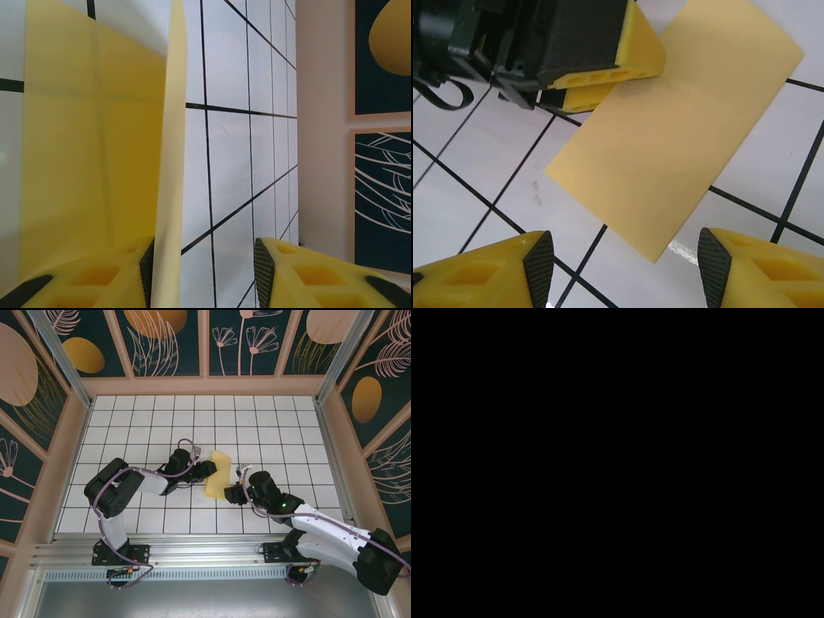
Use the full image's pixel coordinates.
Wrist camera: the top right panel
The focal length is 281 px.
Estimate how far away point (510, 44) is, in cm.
13.0
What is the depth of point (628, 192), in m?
0.188
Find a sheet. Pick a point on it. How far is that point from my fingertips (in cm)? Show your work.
Where the fingertips would meet: pixel (625, 244), depth ≈ 9.3 cm
Sheet: pixel (677, 138), depth ≈ 19.3 cm
Forward = object depth - fingertip depth = 19.3 - 9.3 = 10.0 cm
Right of the fingertips ≈ 3.7 cm
Down from the fingertips ≈ -3.6 cm
Distance = sqrt(forward^2 + right^2 + down^2) = sqrt(10.0^2 + 3.7^2 + (-3.6)^2) = 11.3 cm
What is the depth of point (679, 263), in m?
0.180
